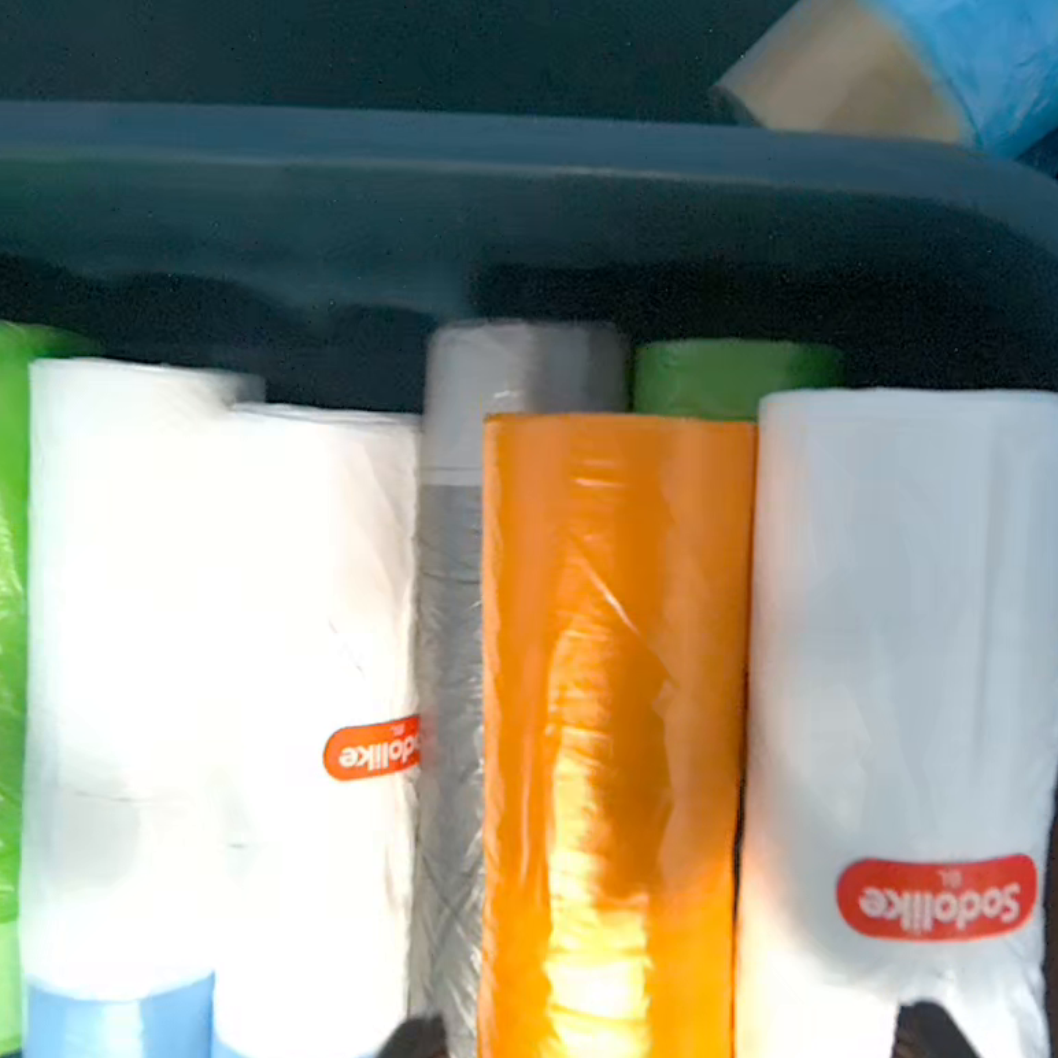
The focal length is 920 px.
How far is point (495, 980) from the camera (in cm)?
14.6
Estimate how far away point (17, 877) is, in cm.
19.7
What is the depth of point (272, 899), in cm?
18.0
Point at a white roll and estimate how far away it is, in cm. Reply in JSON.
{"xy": [901, 659], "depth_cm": 12.3}
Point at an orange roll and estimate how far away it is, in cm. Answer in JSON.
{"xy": [610, 776], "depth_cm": 13.6}
